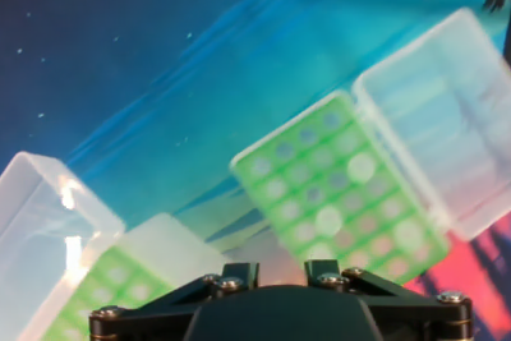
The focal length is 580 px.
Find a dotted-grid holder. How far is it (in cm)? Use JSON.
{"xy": [330, 193], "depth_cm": 36.3}
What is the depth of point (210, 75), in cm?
49.7
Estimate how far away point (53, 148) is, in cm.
50.5
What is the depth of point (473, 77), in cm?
48.5
